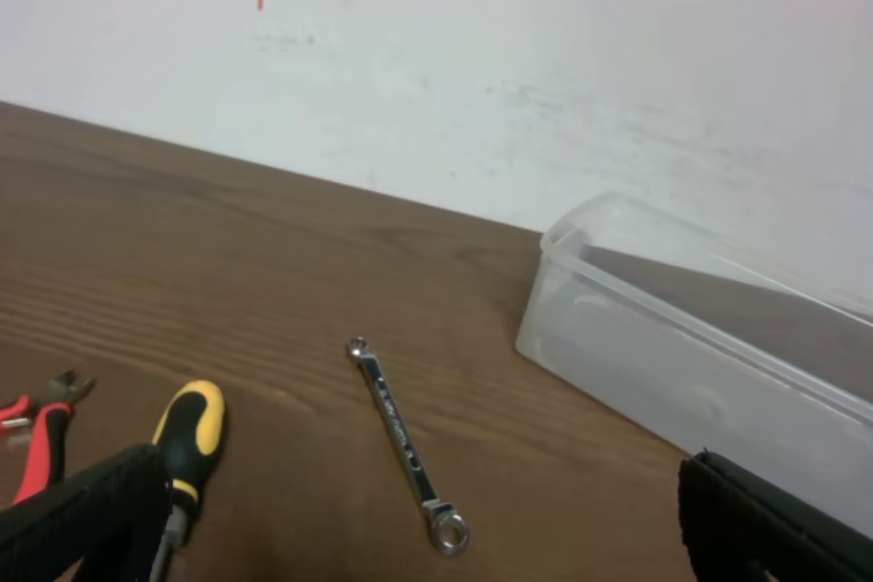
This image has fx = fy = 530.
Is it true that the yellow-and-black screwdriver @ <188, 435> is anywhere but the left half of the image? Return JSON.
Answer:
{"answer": "no"}
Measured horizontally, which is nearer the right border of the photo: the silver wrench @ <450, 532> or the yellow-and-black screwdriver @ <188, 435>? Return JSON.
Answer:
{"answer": "the silver wrench"}
